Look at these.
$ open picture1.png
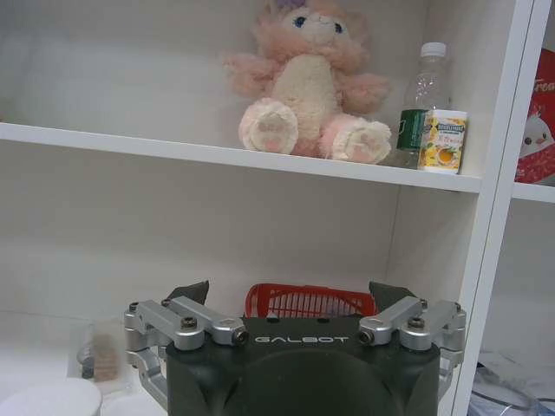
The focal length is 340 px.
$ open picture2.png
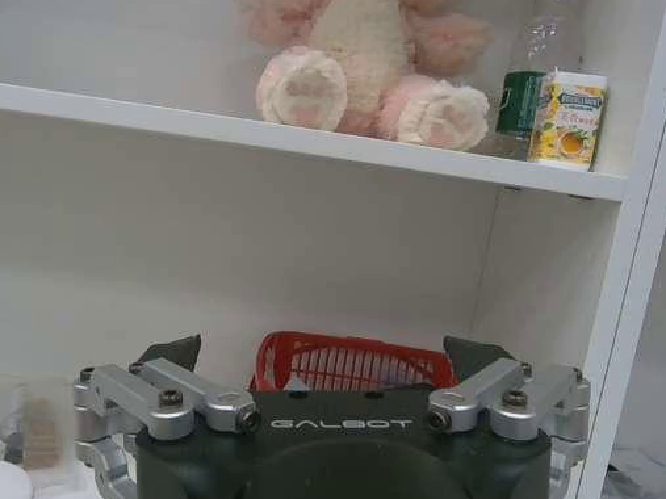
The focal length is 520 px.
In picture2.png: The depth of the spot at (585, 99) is 421 mm.
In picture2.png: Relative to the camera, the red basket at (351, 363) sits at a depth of 640 mm.
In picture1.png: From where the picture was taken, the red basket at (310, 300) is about 634 mm away.
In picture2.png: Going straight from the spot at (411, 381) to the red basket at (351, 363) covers 76 mm.
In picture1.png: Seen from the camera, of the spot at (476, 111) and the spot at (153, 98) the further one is the spot at (153, 98).
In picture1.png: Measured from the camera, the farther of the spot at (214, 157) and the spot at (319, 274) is the spot at (319, 274).
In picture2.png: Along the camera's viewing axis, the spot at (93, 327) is 623 mm out.
